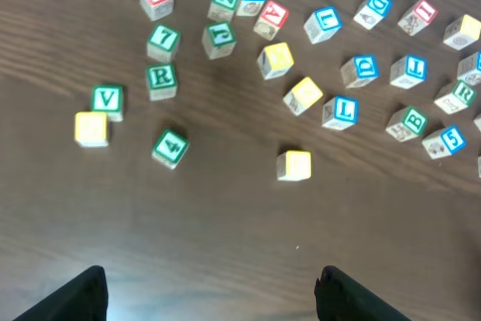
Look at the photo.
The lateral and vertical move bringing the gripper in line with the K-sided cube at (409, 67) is 0.260m to the right and 0.010m up.
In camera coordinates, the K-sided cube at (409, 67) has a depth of 0.416m.
